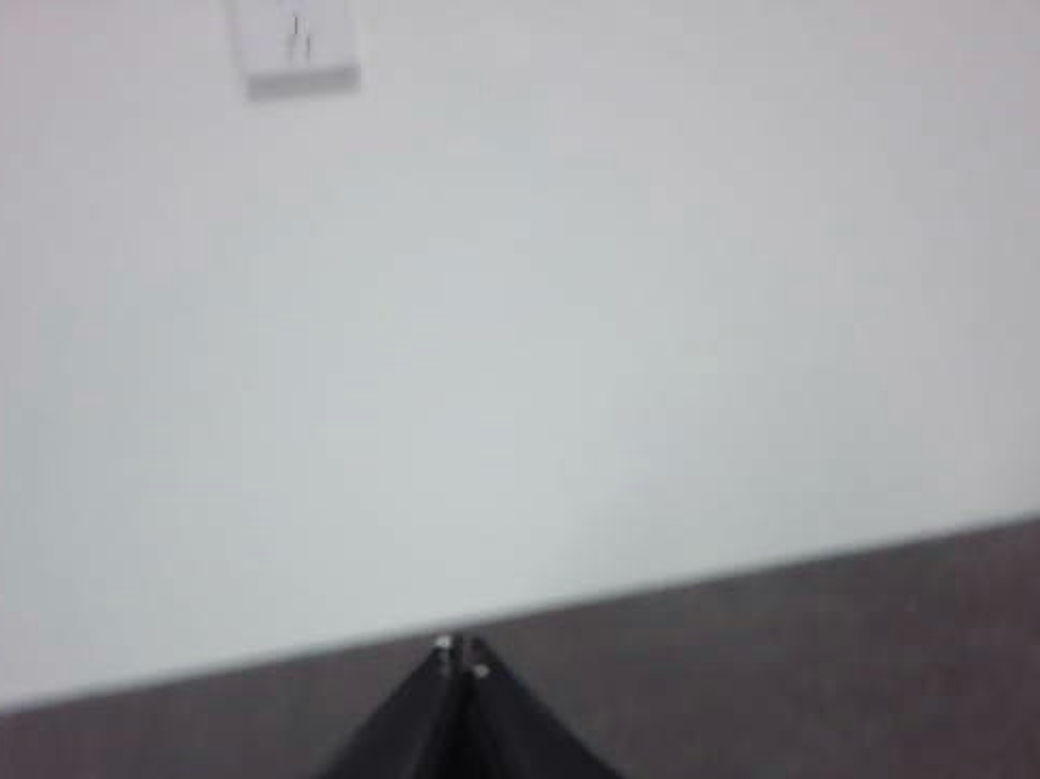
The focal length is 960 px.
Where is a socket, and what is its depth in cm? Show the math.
Location: (291, 18)
Edge pixels: (237, 25), (351, 14)
Apparent size = √((351 − 237)² + (25 − 14)²) = 115 px
Real size ≈ 8.6 cm
Depth = focal length × real size / apparent size = 960 × 8.6 / 115 = 71.8 cm
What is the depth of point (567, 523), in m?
0.87
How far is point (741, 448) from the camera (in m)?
0.89
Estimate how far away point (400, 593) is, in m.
0.86
